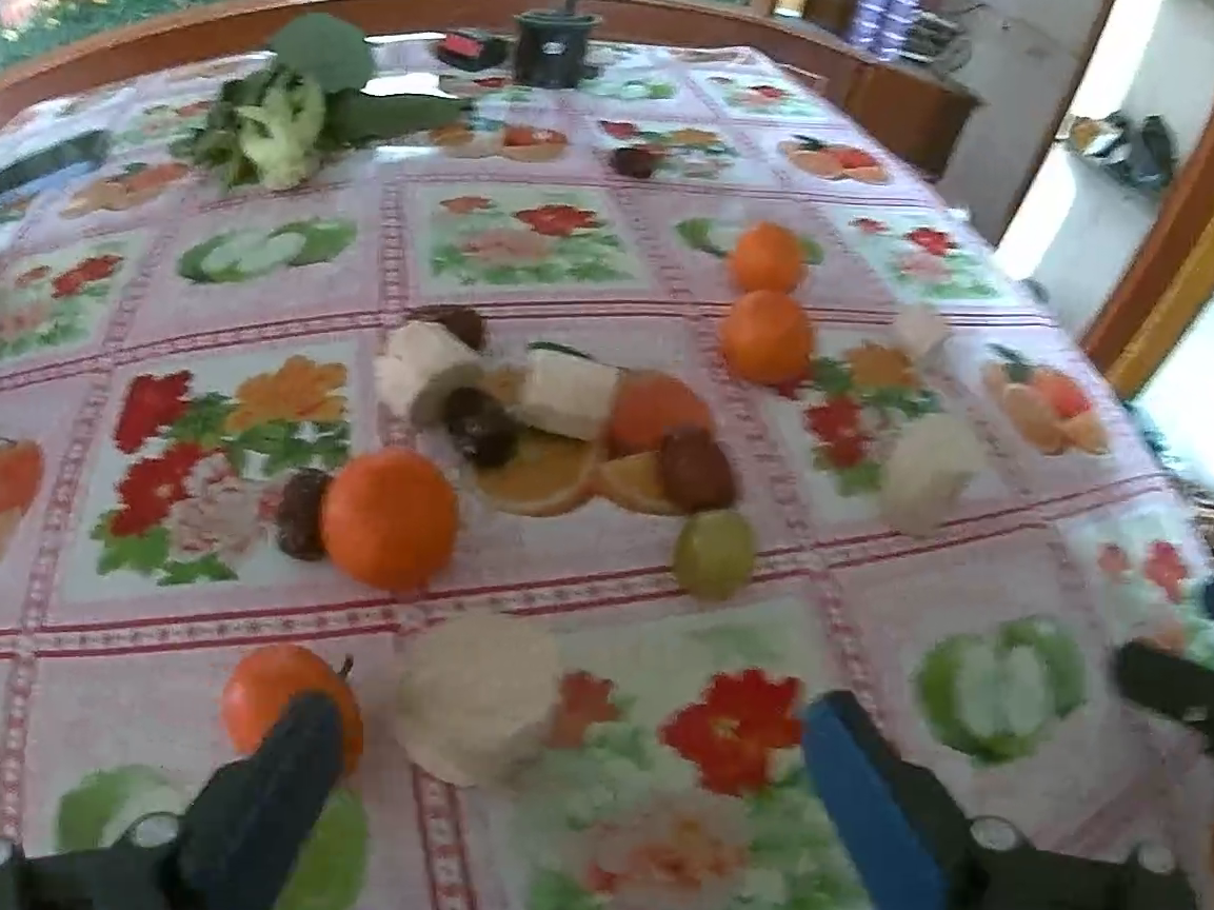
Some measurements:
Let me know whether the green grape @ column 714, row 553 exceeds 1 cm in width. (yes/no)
yes
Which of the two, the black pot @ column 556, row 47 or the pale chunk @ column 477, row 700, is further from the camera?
the black pot
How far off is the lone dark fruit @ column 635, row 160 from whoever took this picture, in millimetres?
around 325 mm
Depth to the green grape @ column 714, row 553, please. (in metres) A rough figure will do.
around 0.17 m
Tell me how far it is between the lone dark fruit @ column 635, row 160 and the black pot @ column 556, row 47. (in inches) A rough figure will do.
around 7 in
